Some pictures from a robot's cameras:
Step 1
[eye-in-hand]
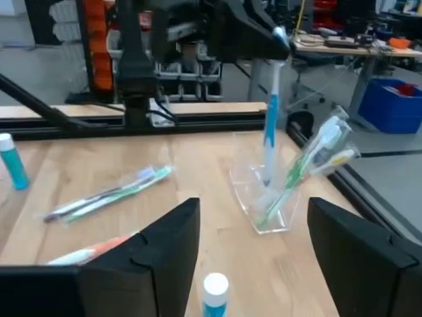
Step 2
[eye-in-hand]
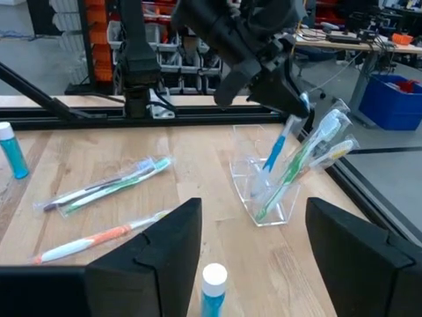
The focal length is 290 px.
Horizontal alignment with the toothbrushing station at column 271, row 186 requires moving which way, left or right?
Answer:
right
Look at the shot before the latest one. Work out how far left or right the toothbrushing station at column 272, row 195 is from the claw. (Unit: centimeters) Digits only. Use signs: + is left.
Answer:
-5.5
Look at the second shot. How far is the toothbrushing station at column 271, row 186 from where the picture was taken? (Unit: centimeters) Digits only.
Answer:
41.2
